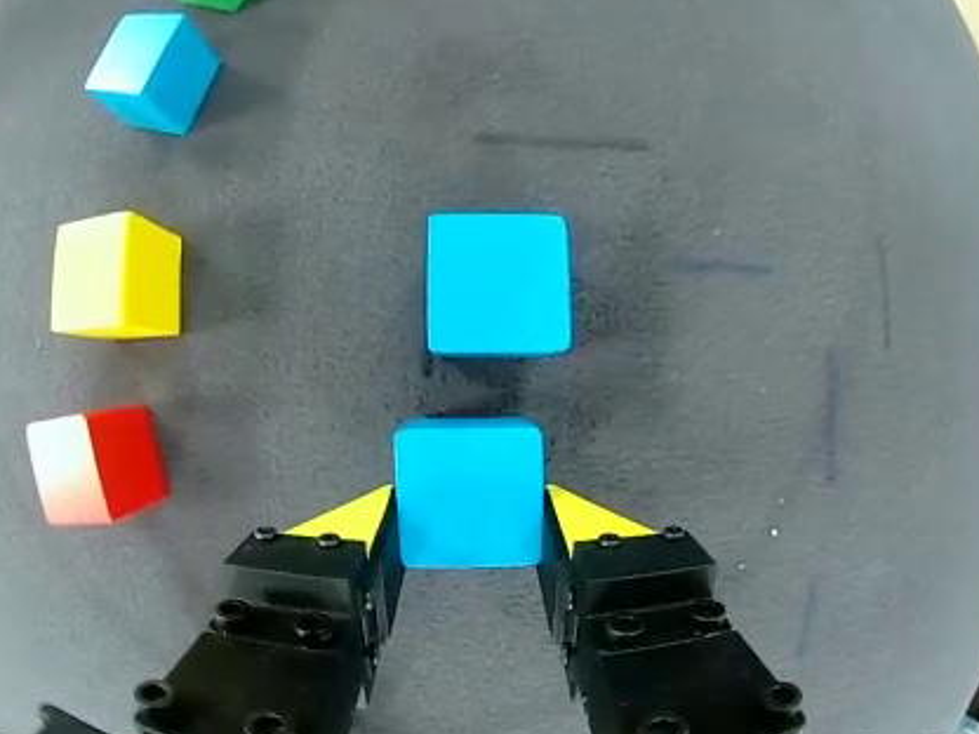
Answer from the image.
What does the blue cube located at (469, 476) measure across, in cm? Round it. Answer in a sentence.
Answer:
The blue cube located at (469, 476) has a width of 3 cm.
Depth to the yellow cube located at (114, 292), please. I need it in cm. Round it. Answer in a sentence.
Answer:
The yellow cube located at (114, 292) appears at a camera distance of 10 cm.
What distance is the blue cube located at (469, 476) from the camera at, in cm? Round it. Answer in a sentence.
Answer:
The image puts the blue cube located at (469, 476) at a depth of 9 cm.
